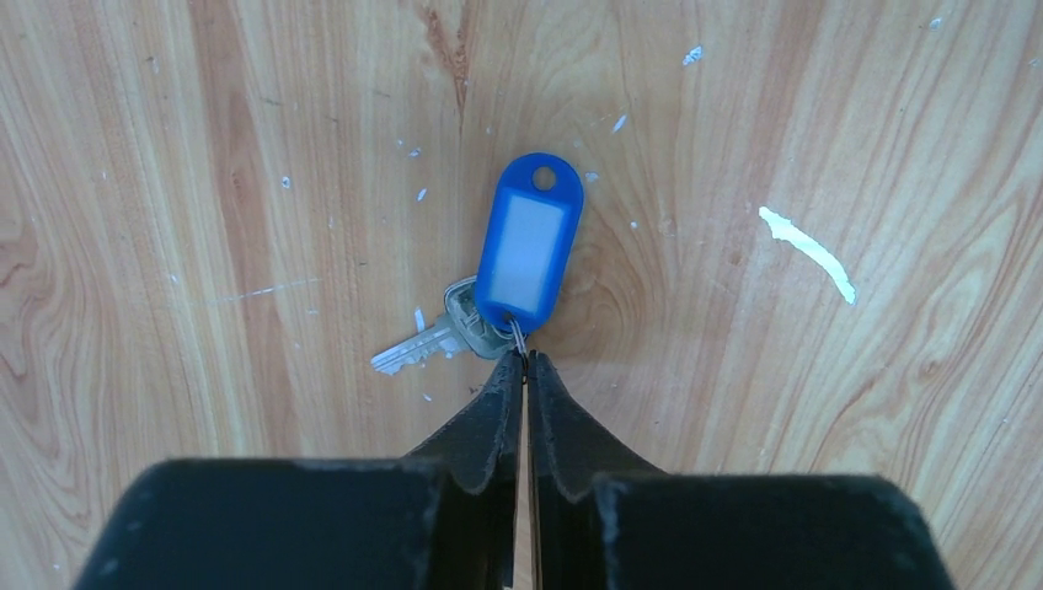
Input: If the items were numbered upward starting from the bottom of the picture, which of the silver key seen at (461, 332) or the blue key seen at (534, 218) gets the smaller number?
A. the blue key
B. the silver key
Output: B. the silver key
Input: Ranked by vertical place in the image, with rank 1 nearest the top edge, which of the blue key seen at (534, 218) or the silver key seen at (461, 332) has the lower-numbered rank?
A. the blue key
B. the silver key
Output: A. the blue key
